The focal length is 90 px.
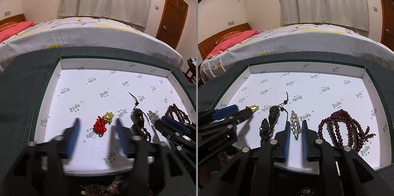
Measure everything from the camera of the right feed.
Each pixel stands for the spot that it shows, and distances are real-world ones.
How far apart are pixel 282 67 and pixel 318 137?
19.7cm

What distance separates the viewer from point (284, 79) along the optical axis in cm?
21.5

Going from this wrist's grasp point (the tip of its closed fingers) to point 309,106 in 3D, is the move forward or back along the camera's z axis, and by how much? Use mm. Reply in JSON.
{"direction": "forward", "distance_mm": 26}

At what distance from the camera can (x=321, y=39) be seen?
34.5 cm

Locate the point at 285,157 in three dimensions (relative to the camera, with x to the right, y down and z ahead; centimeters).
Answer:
(-0.8, 4.7, 6.3)

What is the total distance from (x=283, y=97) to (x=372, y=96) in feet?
0.589

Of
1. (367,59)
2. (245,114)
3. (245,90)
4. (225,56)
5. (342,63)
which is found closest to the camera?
(245,114)

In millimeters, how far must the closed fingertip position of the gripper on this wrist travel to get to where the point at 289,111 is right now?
34

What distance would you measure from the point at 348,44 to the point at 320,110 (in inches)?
14.51

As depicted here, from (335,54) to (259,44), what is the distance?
16.30 inches

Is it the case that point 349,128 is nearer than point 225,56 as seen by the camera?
Yes

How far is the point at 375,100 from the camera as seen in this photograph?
0.123 metres

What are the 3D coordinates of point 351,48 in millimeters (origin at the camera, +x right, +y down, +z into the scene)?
(249, -226, 320)

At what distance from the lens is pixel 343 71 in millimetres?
193

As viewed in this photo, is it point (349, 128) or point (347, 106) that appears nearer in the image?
point (349, 128)

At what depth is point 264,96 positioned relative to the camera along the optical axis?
184 mm

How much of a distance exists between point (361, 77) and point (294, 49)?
1.095ft

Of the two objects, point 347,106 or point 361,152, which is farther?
point 347,106

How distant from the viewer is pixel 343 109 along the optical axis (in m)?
0.140

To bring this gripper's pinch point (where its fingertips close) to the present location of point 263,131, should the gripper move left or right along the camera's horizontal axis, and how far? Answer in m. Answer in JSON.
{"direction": "left", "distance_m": 0.048}

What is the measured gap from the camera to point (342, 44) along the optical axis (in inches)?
12.81

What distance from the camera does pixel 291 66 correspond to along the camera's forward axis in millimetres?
223

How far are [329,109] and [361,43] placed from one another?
15.37 inches

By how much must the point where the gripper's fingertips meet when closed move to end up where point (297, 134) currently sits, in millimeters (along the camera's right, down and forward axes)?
(0, 10, -8)

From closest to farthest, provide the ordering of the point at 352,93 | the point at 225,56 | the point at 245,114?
the point at 245,114 → the point at 352,93 → the point at 225,56

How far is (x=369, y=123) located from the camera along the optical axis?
0.364ft

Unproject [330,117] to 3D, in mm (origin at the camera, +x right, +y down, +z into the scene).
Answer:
(50, 28, 127)
